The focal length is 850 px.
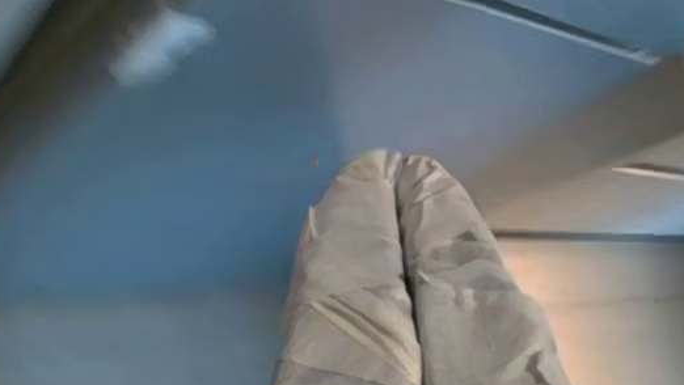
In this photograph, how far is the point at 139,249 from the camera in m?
1.056

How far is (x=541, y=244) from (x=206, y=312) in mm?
1044

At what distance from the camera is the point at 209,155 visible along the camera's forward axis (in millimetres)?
875

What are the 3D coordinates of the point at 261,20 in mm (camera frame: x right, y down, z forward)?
(-67, -136, 686)

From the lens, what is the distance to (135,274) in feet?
3.729

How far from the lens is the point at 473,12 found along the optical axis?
0.800 m

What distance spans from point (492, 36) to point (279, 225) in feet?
1.365

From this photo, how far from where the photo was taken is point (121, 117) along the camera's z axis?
74.7 cm

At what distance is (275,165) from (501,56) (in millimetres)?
266

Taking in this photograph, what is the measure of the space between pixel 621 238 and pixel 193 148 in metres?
1.840

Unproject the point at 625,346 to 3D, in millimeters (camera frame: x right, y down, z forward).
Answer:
(714, 392, 2210)

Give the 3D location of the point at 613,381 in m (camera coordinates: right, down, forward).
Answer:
(0.655, 0.461, 2.111)

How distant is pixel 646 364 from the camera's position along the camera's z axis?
223.6 cm

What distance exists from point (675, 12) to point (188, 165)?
537mm

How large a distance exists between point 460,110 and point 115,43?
44.2 centimetres

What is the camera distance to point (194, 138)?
2.731 ft

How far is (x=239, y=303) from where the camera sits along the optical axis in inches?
56.57

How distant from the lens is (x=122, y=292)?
119.2cm
